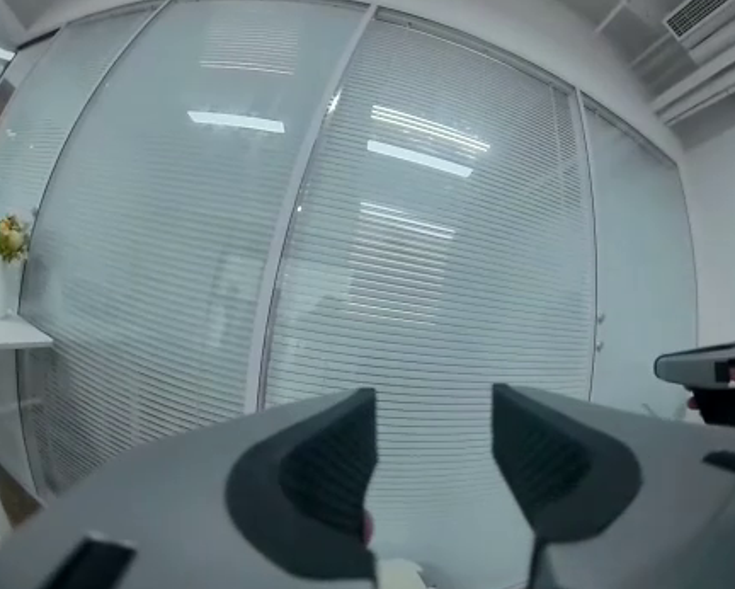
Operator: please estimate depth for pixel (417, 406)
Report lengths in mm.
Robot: About 603 mm
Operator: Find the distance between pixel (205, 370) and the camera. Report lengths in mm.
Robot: About 565 mm
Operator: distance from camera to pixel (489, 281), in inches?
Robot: About 25 in
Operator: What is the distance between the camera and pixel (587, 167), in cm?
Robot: About 69 cm
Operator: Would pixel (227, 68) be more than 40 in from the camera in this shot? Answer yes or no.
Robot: No
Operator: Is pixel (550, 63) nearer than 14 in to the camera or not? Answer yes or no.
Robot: No
